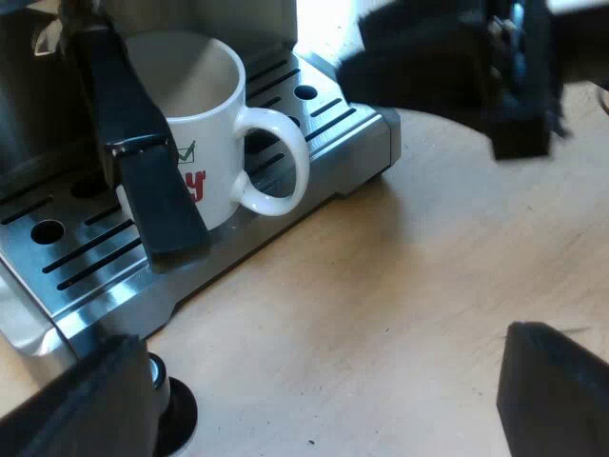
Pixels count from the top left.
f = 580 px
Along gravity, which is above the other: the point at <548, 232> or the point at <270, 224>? the point at <270, 224>
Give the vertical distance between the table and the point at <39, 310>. 5.4 centimeters
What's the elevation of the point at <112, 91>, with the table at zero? 19.7 centimeters
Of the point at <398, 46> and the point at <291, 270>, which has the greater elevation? the point at <398, 46>
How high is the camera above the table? 34.4 centimeters
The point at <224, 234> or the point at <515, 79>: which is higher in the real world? the point at <515, 79>
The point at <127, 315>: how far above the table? 4.1 centimeters
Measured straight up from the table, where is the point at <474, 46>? 22.1 centimeters
